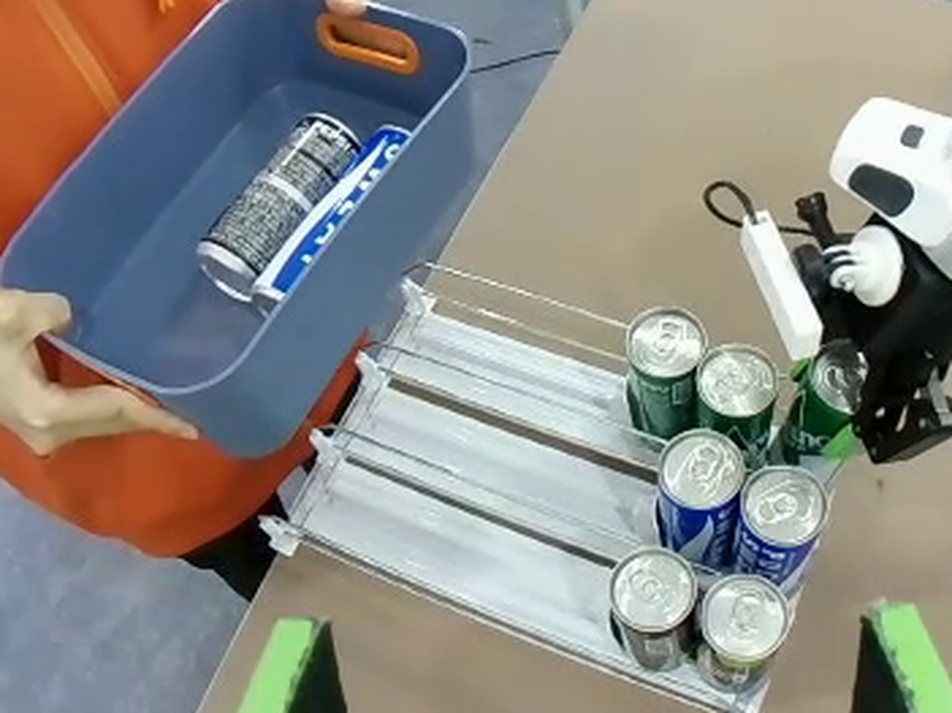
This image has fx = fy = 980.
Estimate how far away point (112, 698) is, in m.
1.50
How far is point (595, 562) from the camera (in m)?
0.68
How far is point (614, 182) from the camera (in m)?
0.87
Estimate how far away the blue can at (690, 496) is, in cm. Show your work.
Actual size ~ 4.7 cm
Opposite edges: (661, 493), (739, 503)
Apparent size = sqrt((739 - 661)**2 + (503 - 493)**2) = 79 px
Distance from the camera = focal length * actual size / apparent size = 980 * 4.7 / 79 = 58.3 cm
